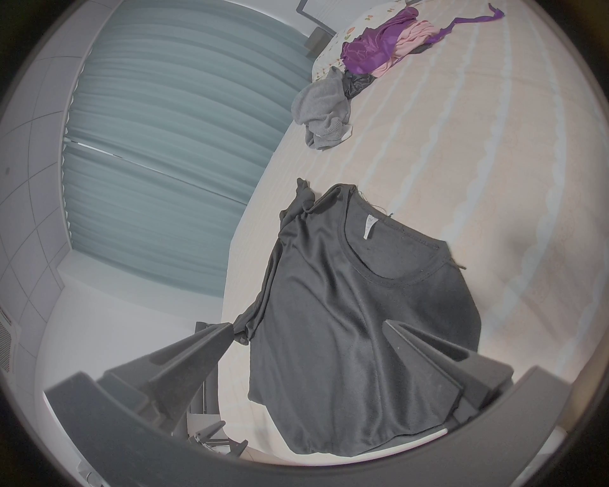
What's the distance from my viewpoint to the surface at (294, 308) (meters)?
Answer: 0.289 m
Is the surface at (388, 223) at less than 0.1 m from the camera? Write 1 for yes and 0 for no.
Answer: 0
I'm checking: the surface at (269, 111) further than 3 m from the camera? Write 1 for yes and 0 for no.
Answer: 0
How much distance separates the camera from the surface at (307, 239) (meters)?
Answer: 0.317 m
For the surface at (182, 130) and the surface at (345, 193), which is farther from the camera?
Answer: the surface at (182, 130)
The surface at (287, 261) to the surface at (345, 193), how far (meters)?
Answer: 0.192 m
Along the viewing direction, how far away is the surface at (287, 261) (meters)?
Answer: 0.364 m
